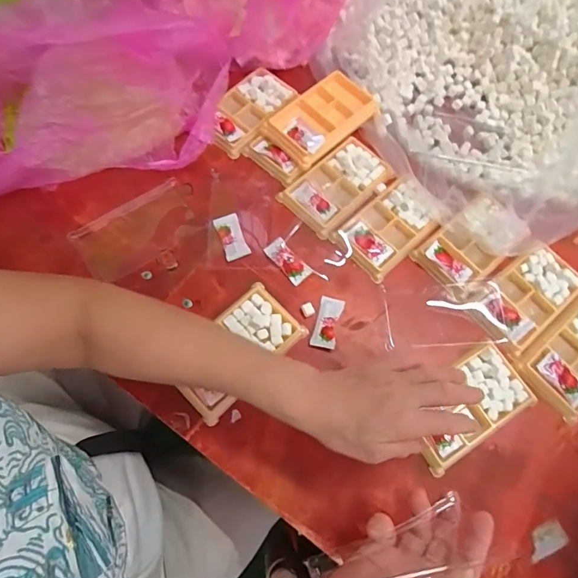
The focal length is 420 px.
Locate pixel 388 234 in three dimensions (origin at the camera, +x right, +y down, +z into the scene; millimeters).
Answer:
(119, -65, 502)

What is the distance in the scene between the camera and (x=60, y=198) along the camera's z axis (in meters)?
0.509

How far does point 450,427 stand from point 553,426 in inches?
6.74

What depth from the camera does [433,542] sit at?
0.343m

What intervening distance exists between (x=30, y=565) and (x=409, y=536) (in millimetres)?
275

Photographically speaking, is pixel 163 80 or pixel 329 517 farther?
pixel 163 80

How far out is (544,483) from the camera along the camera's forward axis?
420mm

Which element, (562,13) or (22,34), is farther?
(562,13)

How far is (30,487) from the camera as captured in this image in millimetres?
257

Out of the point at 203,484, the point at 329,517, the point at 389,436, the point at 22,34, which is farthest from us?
the point at 203,484

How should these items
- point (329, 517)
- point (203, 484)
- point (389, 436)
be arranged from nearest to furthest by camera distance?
point (389, 436) → point (329, 517) → point (203, 484)

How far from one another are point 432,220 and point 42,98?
46.2cm

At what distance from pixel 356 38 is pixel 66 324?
554 millimetres

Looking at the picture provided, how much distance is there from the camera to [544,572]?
1.258 feet

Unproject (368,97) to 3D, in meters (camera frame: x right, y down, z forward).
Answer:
(0.107, -0.258, 0.568)

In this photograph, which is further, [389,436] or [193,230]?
[193,230]

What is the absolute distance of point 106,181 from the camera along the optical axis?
20.04 inches

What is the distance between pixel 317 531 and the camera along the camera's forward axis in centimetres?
38.9

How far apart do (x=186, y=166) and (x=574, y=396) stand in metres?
0.506

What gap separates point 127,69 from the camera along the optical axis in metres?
0.520

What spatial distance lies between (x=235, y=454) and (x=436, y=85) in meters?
0.547

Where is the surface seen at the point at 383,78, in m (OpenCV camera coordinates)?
(0.133, -0.295, 0.588)

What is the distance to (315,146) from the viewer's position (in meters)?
0.516
